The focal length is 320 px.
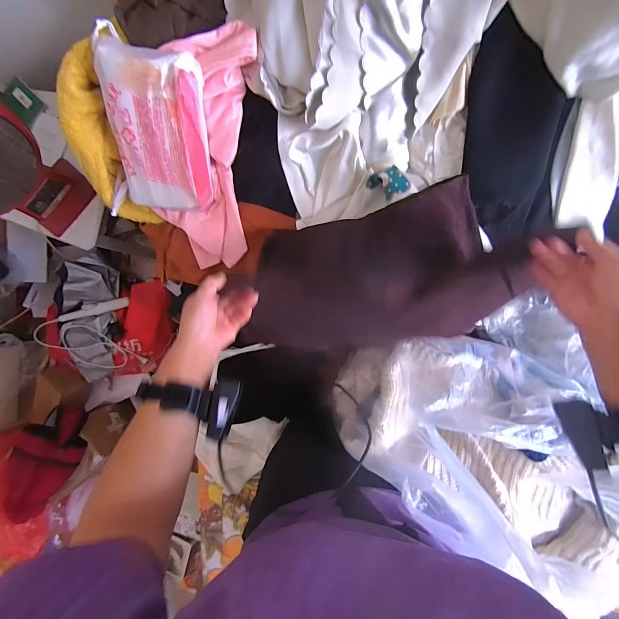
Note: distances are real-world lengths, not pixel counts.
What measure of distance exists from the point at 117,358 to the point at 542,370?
1270mm

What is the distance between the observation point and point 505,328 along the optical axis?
612 millimetres

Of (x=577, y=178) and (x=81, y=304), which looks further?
(x=81, y=304)

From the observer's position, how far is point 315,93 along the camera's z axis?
1.588 feet

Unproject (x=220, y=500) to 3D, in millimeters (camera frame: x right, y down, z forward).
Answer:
(-231, 494, 830)

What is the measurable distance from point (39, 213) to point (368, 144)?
0.876 meters

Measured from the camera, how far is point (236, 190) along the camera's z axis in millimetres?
603

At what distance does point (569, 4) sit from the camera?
1.238ft

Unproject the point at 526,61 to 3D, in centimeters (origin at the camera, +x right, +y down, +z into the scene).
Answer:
(30.0, -34.3, 44.3)

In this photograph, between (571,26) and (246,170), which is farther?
(246,170)

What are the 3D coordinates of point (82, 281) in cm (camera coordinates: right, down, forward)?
(-77.6, -9.7, 109.7)

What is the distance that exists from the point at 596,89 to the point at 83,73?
0.756 meters

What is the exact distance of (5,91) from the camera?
894mm

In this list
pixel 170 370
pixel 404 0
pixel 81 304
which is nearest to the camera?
pixel 170 370

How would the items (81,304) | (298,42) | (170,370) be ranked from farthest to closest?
1. (81,304)
2. (298,42)
3. (170,370)

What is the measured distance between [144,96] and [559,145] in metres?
0.633

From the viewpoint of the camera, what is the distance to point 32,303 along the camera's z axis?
4.116ft

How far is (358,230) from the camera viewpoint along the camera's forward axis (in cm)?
55.0

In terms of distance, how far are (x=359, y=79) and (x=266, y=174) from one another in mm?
215

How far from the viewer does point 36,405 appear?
120.0 cm

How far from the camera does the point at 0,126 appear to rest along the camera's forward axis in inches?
27.55

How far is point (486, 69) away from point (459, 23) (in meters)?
0.075

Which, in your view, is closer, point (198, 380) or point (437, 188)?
point (198, 380)
